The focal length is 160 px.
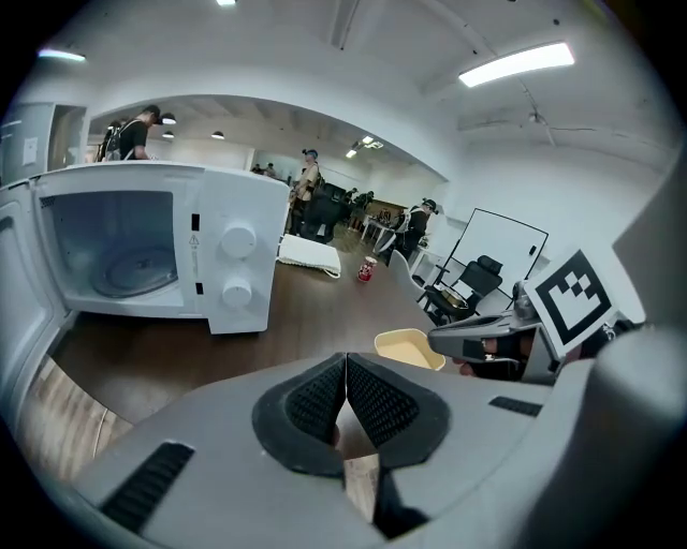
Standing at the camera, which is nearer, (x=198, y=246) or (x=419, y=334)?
(x=198, y=246)

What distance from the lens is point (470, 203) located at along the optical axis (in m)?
2.249

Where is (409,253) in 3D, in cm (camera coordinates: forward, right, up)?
(270.3, 113.7, 35.4)

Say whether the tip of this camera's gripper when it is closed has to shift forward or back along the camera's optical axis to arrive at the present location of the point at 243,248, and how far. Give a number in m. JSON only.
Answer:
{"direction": "forward", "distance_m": 0.051}

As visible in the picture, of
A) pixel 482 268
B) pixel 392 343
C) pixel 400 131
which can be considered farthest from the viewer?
pixel 400 131

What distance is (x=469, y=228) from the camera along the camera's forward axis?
2143mm

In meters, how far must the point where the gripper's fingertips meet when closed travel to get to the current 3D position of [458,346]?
0.119

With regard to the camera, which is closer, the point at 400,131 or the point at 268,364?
the point at 268,364

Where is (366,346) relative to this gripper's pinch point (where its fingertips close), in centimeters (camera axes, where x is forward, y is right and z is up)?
(22.4, 4.0, -10.7)

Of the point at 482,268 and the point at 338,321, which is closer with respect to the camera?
the point at 338,321

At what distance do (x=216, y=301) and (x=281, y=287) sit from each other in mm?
222

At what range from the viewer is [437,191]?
9.515 feet

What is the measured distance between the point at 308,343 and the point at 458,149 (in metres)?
3.950

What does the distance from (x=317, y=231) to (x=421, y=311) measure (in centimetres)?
175.3

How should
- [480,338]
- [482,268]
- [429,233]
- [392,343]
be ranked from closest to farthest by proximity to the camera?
1. [480,338]
2. [392,343]
3. [482,268]
4. [429,233]

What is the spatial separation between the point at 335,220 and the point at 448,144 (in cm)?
265.1

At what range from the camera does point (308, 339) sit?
0.992 feet

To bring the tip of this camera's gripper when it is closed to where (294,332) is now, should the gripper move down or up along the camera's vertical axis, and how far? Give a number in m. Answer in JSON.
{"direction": "down", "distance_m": 0.064}

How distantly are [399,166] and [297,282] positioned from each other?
5165 mm

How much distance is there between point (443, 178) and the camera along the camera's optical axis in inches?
101.63

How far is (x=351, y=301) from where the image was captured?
18.47 inches

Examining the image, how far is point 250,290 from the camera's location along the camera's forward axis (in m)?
0.198

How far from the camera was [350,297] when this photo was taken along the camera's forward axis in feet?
1.604

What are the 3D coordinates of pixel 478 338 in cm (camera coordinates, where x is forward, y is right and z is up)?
(12.3, 12.9, -6.2)

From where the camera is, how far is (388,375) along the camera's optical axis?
0.236 feet

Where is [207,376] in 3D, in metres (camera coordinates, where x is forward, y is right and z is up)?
(0.166, -0.195, -0.148)

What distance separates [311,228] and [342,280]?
64.09 inches
